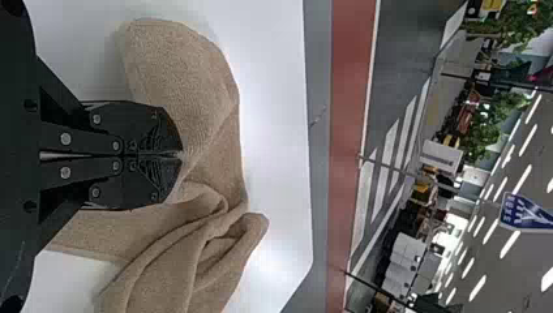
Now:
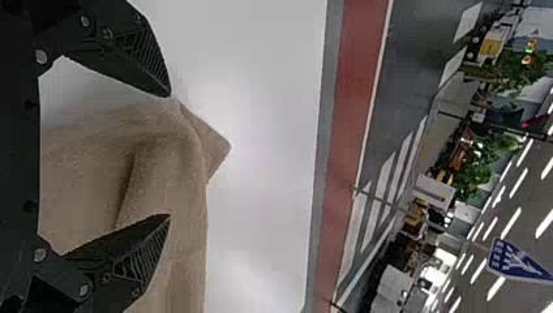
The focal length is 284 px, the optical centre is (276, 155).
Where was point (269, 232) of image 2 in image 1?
[263, 179]
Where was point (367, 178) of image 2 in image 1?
[372, 146]
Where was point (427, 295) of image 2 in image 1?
[440, 258]
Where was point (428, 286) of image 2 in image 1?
[441, 251]
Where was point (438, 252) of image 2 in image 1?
[449, 217]
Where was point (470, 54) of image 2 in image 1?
[471, 9]
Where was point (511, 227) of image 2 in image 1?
[523, 184]
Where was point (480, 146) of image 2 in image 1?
[487, 107]
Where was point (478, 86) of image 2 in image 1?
[481, 45]
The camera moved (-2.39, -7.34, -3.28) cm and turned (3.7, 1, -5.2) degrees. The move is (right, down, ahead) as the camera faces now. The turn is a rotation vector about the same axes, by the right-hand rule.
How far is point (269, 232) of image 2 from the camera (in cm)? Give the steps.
Same point in image 1: (263, 179)
Lens distortion: small
Corrected for the turn = (263, 179) rotated by (-3.7, -1, 5.2) degrees = (255, 196)
Parallax in y = 196 − 232 = -36 px
Pixels from centre = 196 − 155 = 41 px
Depth = (focal length × move down − pixels from centre × move ahead) / parallax = (284 × (-7.34) − 41 × (-3.28)) / (-36) = (-2084.56 − (-134.48)) / (-36) = -1950.08 / (-36) = 54.2 cm
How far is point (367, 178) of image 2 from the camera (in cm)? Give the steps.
Same point in image 1: (372, 146)
Lens distortion: small
Corrected for the turn = (372, 146) rotated by (-3.7, -1, 5.2) degrees = (366, 173)
Parallax in y = 173 − 178 = -5 px, too small to triangulate
Depth by eye ≈ 409.0 cm
